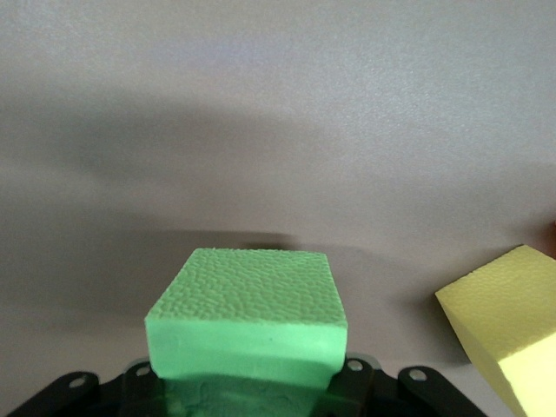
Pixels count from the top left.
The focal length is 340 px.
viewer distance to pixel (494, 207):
7 inches
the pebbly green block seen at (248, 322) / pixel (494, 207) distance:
6 inches
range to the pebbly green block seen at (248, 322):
4 inches
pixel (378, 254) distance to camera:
8 inches
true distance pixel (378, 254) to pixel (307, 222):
2 inches
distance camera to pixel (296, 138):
7 inches
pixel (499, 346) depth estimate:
6 inches
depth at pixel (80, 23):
6 inches
